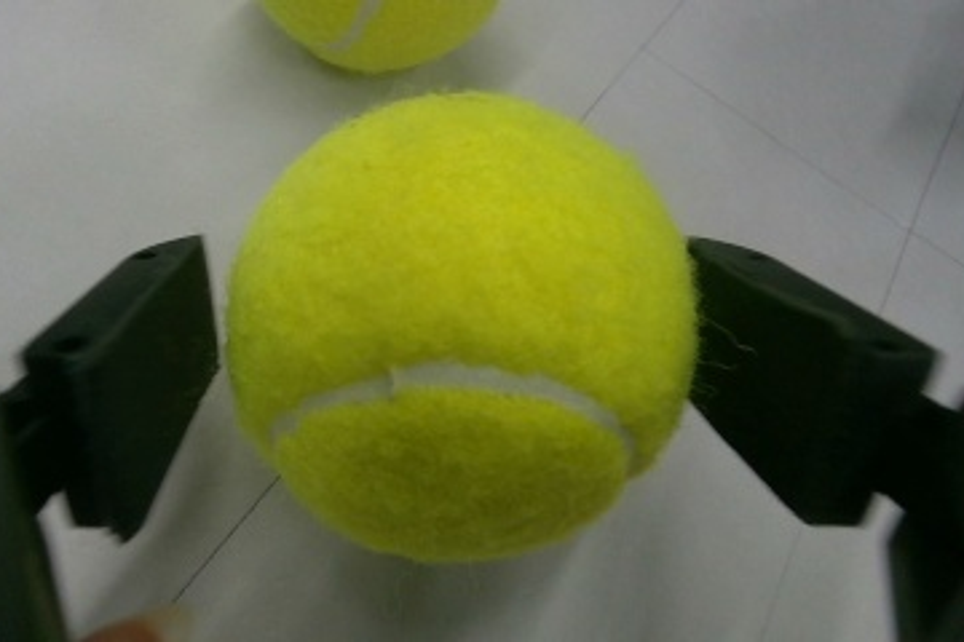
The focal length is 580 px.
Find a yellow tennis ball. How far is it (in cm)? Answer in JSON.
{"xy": [461, 314], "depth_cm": 5.3}
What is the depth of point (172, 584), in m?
0.10
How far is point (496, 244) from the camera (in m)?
0.05
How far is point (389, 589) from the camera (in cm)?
10.3
